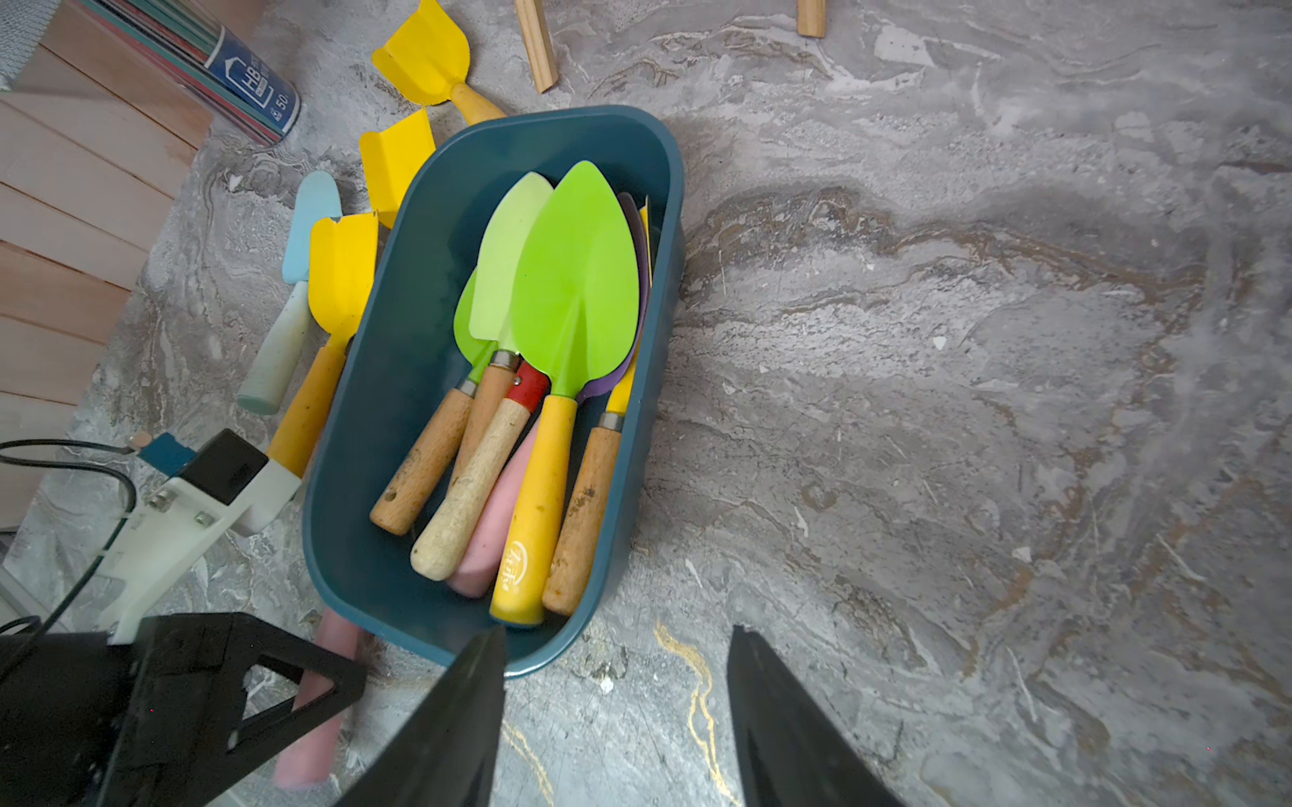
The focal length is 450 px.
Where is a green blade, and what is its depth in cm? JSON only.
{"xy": [576, 273], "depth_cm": 24.0}
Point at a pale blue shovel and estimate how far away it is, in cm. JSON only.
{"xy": [262, 391], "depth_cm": 31.1}
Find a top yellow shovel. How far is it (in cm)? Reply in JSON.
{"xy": [424, 60], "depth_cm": 38.7}
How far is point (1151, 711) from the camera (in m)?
0.157
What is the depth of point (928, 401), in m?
0.204
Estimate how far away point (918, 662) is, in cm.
18.3
